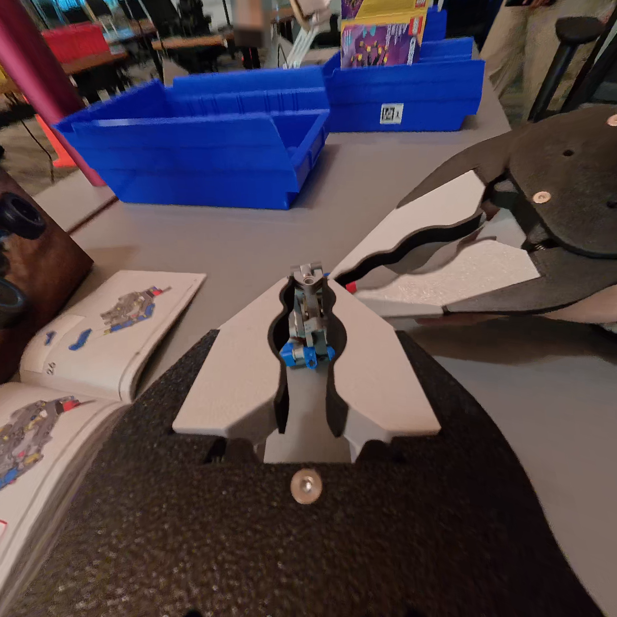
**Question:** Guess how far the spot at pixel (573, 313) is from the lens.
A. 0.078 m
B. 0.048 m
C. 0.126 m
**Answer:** C

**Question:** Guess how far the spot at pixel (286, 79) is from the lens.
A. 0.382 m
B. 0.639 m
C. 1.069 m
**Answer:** A

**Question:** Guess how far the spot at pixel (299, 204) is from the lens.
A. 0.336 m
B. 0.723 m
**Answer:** A

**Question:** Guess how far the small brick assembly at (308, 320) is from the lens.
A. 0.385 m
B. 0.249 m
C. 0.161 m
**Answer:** C

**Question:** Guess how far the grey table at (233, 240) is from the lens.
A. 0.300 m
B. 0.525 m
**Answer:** A

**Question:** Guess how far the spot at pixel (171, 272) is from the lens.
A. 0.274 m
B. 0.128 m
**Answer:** A

